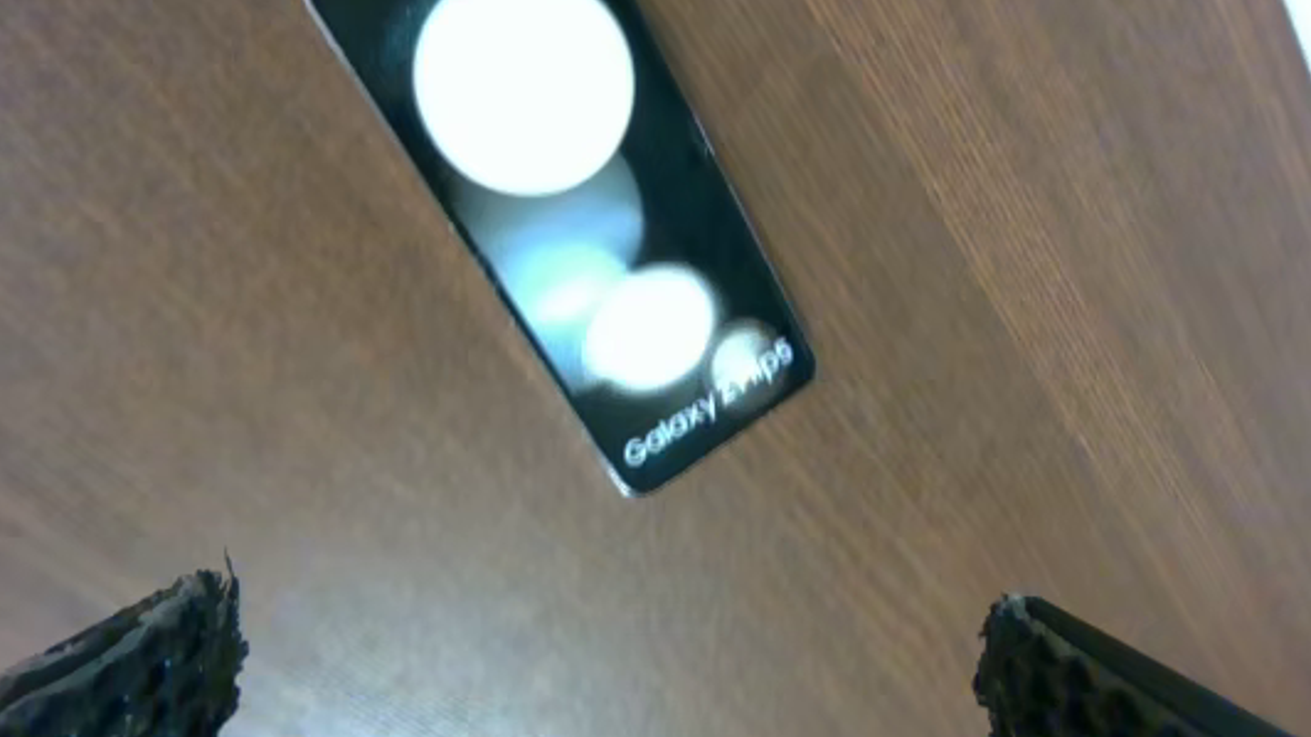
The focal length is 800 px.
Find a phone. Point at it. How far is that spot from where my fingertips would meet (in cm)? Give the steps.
Where the fingertips would meet: pixel (619, 634), depth ≈ 9.5 cm
Phone: pixel (469, 3), depth ≈ 20.8 cm
Forward = object depth - fingertip depth = 20.8 - 9.5 = 11.3 cm
Right of the fingertips ≈ -4.0 cm
Down from the fingertips ≈ -12.4 cm
Total distance = √(forward² + right² + down²) = √(11.3² + (-4.0)² + (-12.4)²) = 17.2 cm
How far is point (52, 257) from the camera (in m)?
0.197
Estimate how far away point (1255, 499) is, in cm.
33.8
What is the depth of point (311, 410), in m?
0.222
